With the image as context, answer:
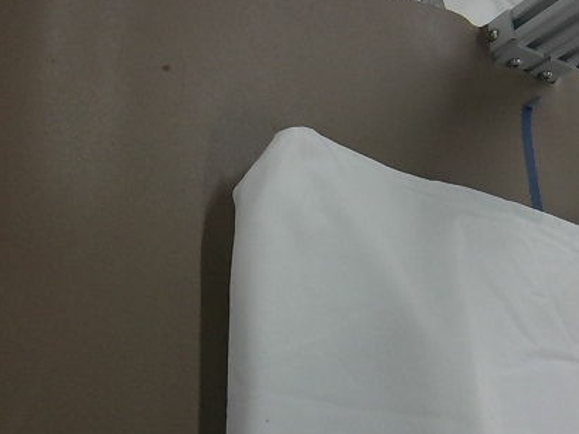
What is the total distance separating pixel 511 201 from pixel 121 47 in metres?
0.277

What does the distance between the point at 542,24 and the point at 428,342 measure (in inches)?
9.42

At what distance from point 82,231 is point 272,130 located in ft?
0.426

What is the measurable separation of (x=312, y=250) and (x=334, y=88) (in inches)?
4.45

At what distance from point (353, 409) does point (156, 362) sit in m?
0.107

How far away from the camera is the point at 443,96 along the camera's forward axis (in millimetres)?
464

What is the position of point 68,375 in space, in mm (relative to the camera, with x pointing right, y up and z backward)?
(-94, -68, -275)

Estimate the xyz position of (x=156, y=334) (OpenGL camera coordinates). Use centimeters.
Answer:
(-6.1, -5.4, -30.1)

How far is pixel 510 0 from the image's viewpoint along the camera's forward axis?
739 millimetres

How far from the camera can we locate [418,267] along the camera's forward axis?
39.7cm

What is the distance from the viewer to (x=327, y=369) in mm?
341

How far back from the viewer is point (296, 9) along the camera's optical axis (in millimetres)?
419

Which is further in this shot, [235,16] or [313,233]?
[235,16]

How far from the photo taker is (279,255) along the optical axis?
1.148 feet

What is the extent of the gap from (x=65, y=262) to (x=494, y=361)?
257 millimetres

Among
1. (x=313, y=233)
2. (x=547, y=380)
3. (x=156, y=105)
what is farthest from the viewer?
(x=547, y=380)

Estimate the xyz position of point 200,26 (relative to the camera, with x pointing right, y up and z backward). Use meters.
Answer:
(-0.051, 0.110, -0.374)

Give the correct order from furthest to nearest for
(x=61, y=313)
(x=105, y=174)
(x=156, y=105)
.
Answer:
(x=156, y=105)
(x=105, y=174)
(x=61, y=313)

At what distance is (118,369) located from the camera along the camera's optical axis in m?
0.286

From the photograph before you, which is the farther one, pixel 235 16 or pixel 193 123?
pixel 235 16

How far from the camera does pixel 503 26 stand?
0.491 m

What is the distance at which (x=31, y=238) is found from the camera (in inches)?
11.20

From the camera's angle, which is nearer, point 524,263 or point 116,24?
point 116,24
